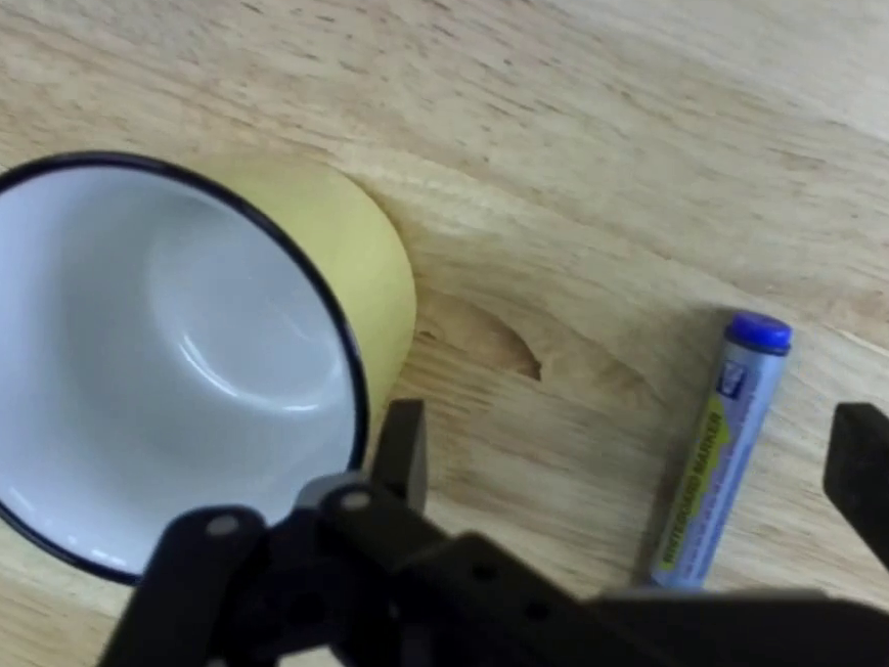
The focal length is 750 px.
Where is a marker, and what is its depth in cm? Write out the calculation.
Position in the image: (757, 335)
Endpoints: (695, 445), (747, 461)
Size in the image = √((747 − 695)² + (461 − 445)²) = 54 px
Physical size ≈ 1.6 cm
Distance from the camera = focal length × physical size / size in the image = 750 × 1.6 / 54 = 22.2 cm
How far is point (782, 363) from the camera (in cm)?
21.5
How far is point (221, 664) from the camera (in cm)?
8.6
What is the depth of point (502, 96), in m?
0.21
